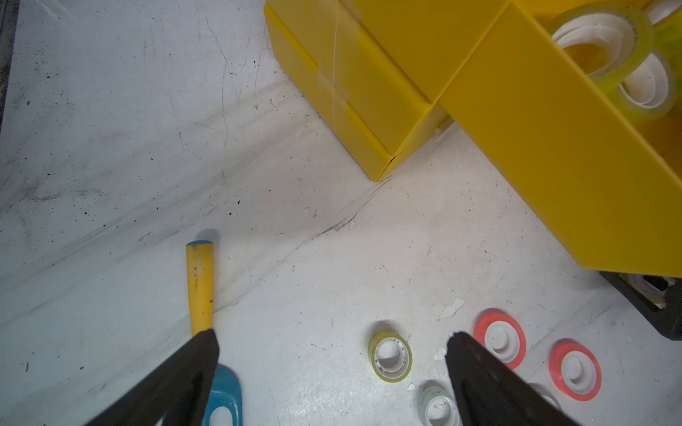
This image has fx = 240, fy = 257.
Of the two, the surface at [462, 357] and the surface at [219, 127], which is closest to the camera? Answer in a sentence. Between the surface at [462, 357] and the surface at [219, 127], the one closer to the camera is the surface at [462, 357].
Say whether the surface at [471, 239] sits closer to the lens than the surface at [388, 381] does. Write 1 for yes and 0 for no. 0
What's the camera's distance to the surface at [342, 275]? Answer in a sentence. The surface at [342, 275] appears at a camera distance of 10.7 in.
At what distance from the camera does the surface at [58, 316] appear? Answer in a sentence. Measured from the camera, the surface at [58, 316] is 9.7 in away.
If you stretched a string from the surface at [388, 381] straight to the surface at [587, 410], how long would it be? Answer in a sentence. The surface at [388, 381] and the surface at [587, 410] are 8.9 in apart.
